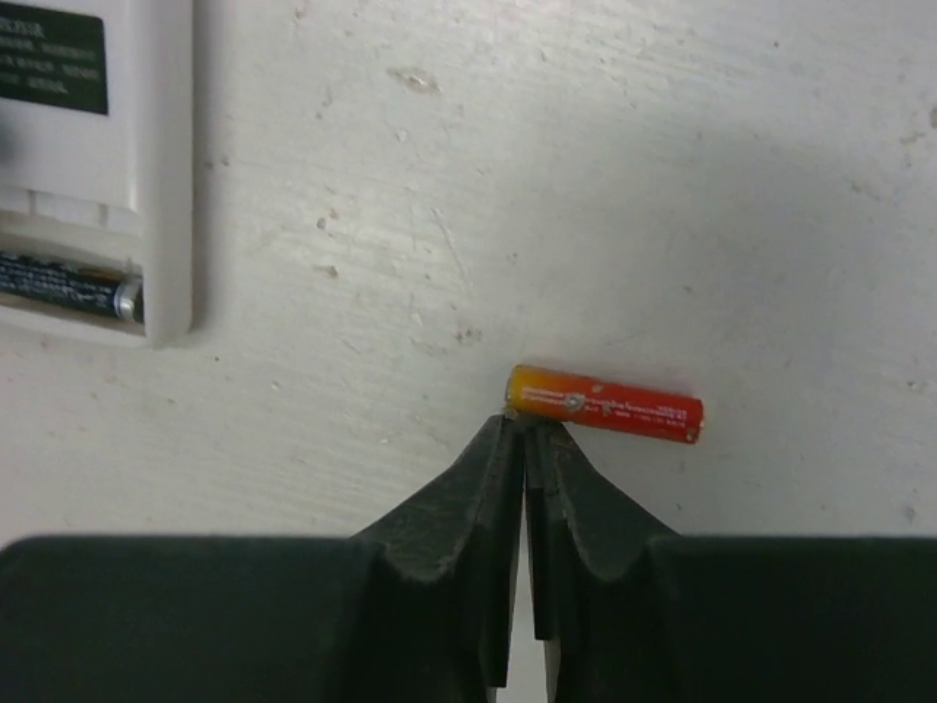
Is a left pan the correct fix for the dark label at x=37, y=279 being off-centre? Yes
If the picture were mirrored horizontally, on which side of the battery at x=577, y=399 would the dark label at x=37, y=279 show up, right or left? Right
